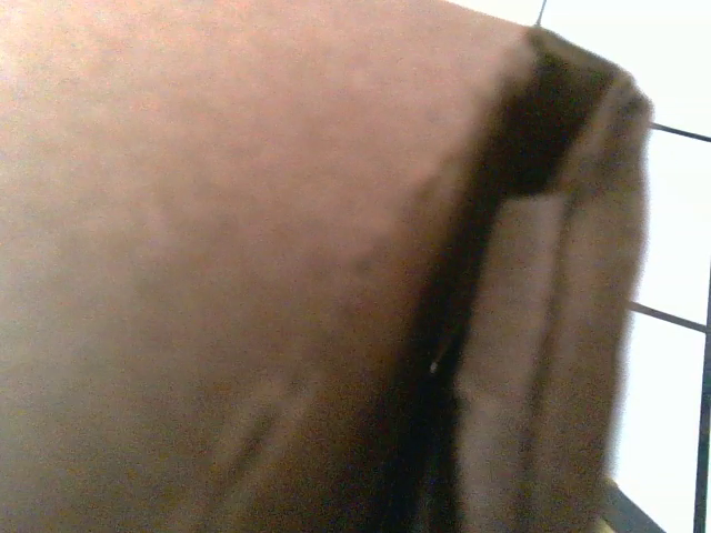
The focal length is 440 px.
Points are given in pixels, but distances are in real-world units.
Could you work out the distance between the spot at pixel [689, 54] and the spot at pixel [676, 62]? Round it.
1 cm.
Depth of the spot at pixel [689, 54] from the viewer?
1: 15 cm
2: 23 cm
3: 9 cm
2
depth of the spot at pixel [676, 62]
1: 13 cm
2: 7 cm
3: 4 cm
4: 23 cm
4
Depth of the spot at pixel [539, 476] from the viewer?
1: 2 cm
2: 4 cm
3: 1 cm
4: 6 cm
4
How long would a straight line from the spot at pixel [539, 476] to the spot at pixel [694, 255] be?
1: 32 cm
2: 57 cm
3: 18 cm
4: 10 cm
3
Depth to the spot at pixel [694, 255], please.
1: 2 cm
2: 4 cm
3: 19 cm
4: 9 cm
3
What depth does the camera see the spot at pixel [671, 177] at?
1: 43 cm
2: 20 cm
2
